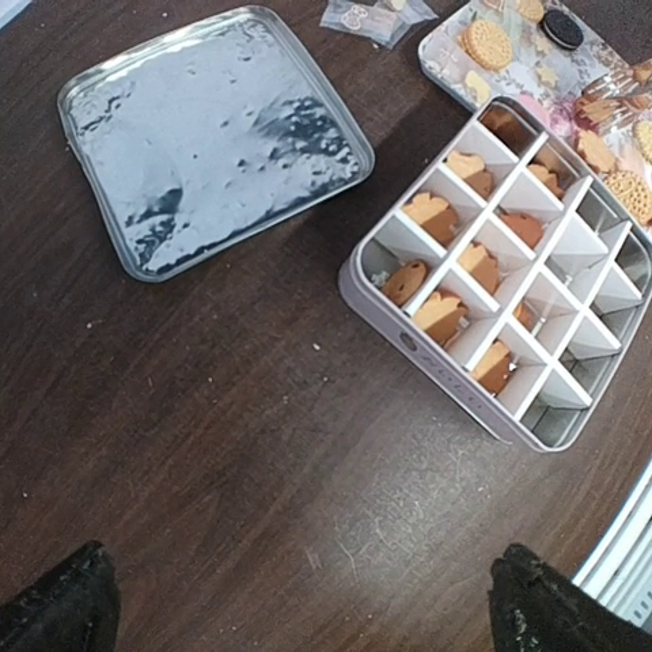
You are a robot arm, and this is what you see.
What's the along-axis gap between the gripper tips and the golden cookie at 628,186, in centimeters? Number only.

26.0

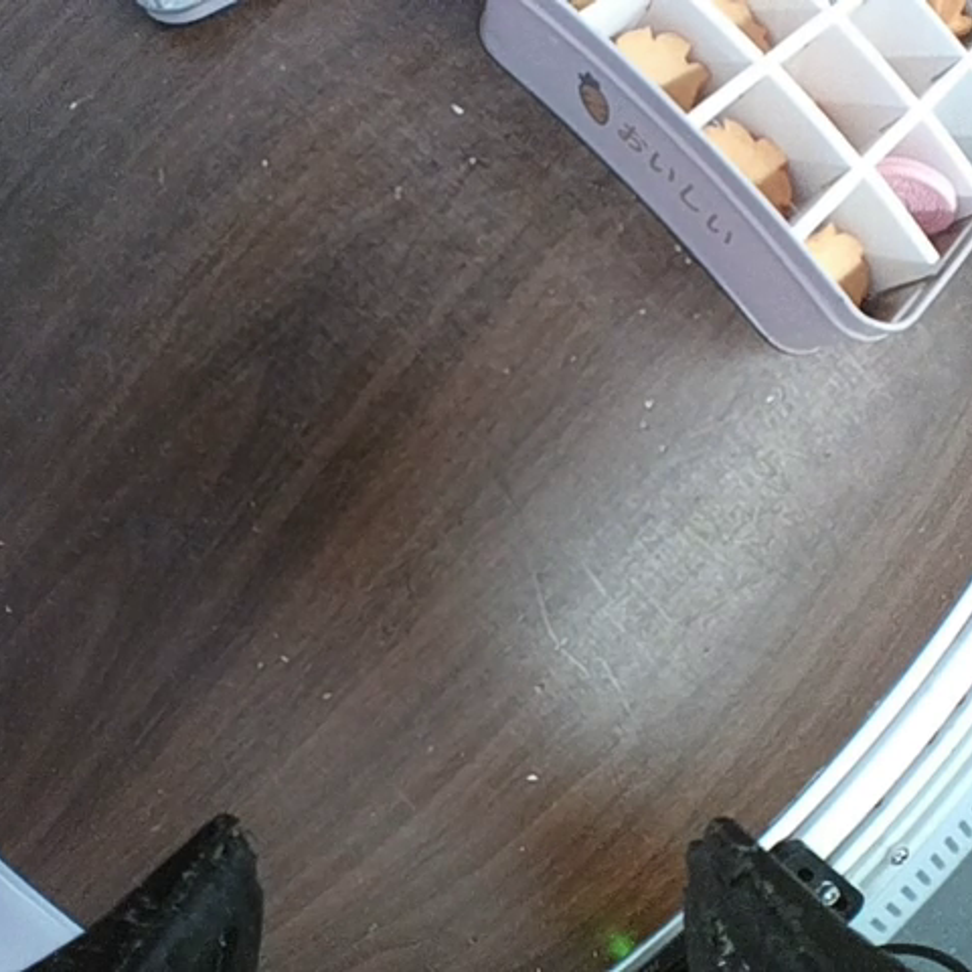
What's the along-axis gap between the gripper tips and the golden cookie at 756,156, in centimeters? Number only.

16.8

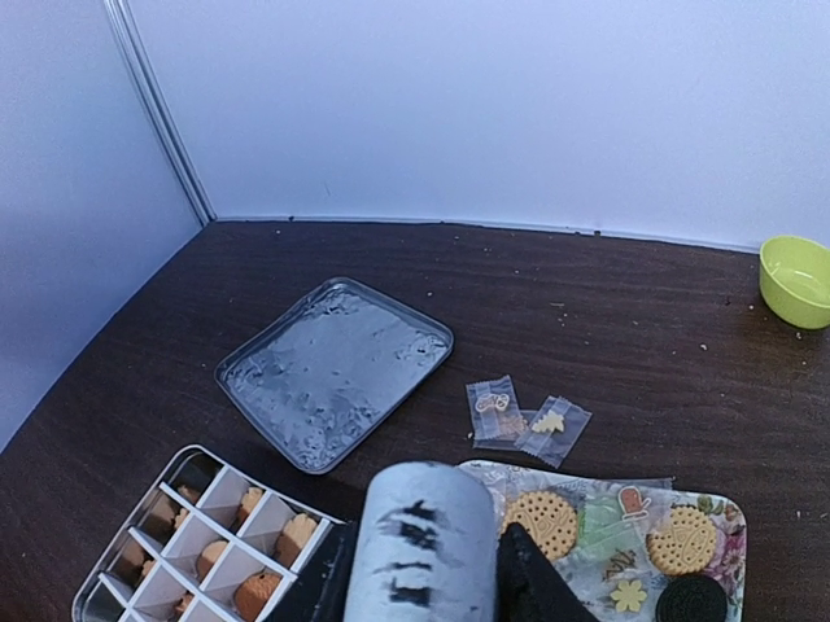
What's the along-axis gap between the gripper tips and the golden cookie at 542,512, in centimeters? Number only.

11.5

